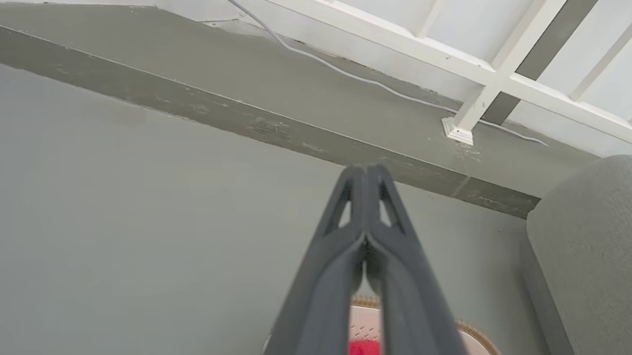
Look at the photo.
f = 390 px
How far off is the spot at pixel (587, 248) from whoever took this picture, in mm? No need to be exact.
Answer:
542
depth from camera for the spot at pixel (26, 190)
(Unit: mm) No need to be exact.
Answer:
557
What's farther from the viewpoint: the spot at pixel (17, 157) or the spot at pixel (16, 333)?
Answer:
spot at pixel (17, 157)
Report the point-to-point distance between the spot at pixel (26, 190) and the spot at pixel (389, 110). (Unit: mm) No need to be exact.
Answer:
667
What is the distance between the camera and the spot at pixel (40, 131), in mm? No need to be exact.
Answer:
628
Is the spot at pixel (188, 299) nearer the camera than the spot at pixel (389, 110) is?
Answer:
yes
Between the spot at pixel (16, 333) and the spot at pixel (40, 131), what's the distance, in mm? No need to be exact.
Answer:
320
